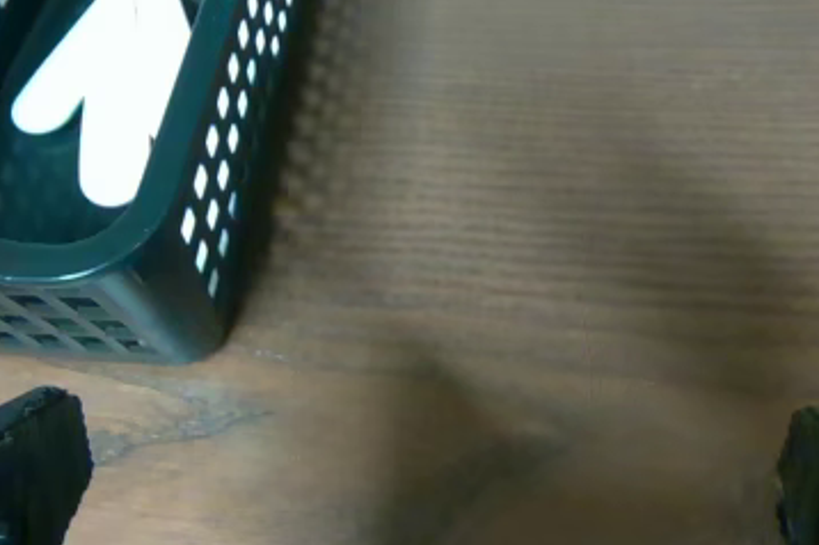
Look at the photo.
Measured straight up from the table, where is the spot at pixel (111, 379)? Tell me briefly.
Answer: It's 0.0 inches up.
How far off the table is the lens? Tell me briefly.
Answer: The camera is at 7.8 inches.
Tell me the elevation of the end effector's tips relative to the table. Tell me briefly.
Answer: I'd estimate 4.0 inches.
